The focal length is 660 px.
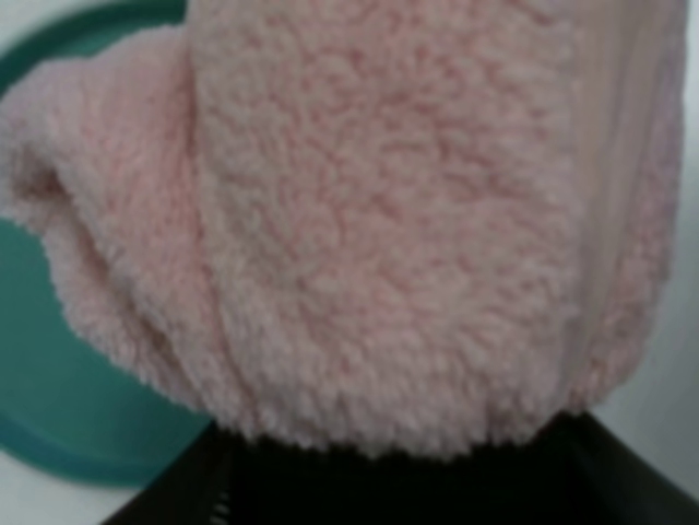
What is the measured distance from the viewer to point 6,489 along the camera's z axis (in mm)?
271
